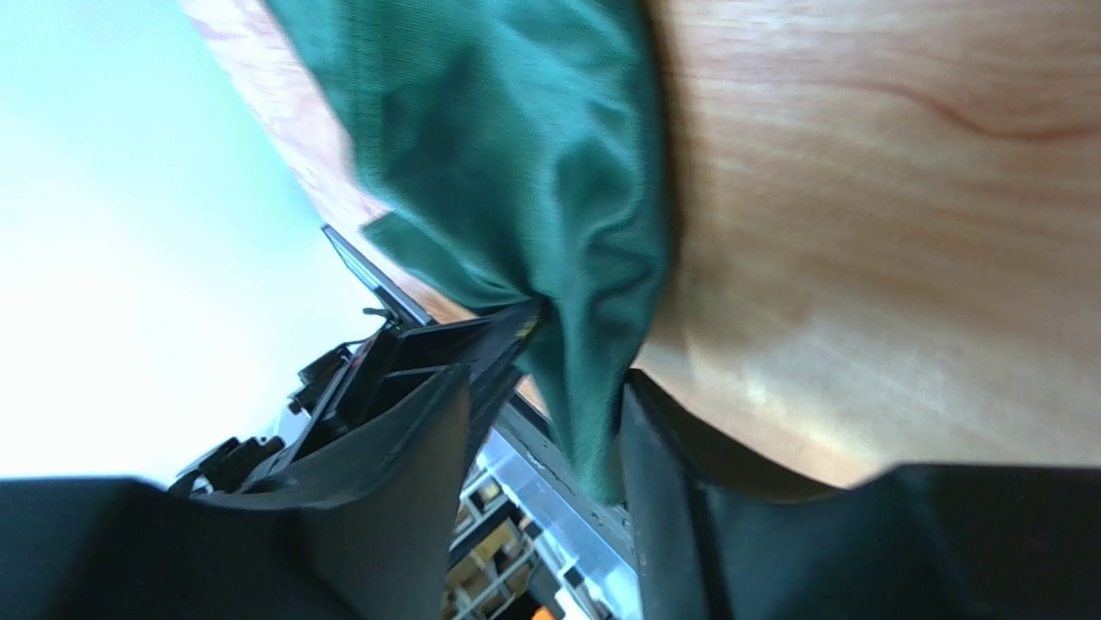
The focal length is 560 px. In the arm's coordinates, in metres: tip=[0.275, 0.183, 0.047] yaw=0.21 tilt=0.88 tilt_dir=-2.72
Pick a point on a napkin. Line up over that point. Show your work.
Napkin: at (516, 155)
Going straight down, the gripper lands at: (587, 335)
Gap right in the image ≈ -0.047 m
Gap up in the image ≈ 0.024 m
Image right, in the arm's axes = (cos(yaw), sin(yaw)) = (cos(0.21), sin(0.21)) = (0.978, 0.208)
Image up, in the arm's axes = (-sin(yaw), cos(yaw)) = (-0.208, 0.978)
Move = gap right × image right + gap up × image up = -0.047 × (0.978, 0.208) + 0.024 × (-0.208, 0.978) = (-0.051, 0.014) m
New position = tip + move = (0.275, 0.183) + (-0.051, 0.014) = (0.224, 0.197) m
Distance to move = √((-0.051)² + 0.014²) = 0.053 m
Lined up before moving (within 0.02 m)? 0.053 ≥ 0.02, so no
